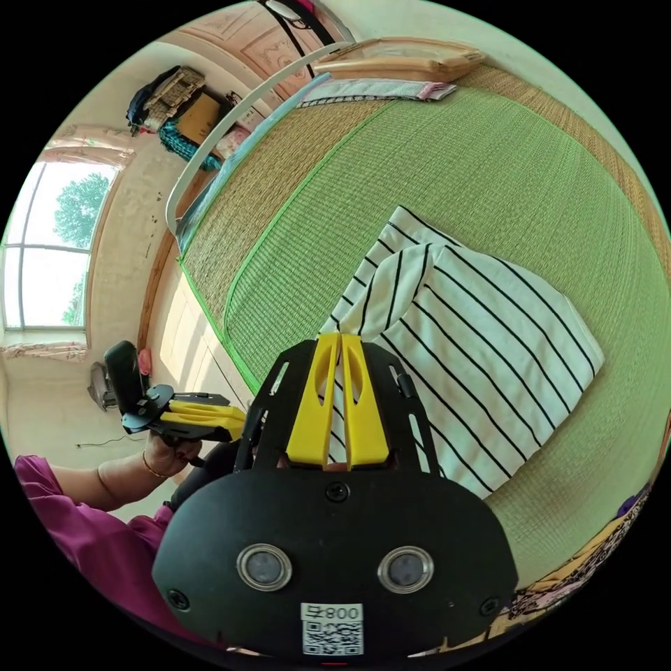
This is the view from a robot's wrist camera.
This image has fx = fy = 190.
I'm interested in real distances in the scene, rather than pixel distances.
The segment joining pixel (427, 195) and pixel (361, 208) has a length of 9 centimetres.
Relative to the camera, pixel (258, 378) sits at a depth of 30 centimetres.
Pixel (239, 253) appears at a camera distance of 34 centimetres.
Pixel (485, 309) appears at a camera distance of 17 centimetres.
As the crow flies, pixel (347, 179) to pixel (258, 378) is 35 centimetres.
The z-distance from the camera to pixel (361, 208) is 24 centimetres.
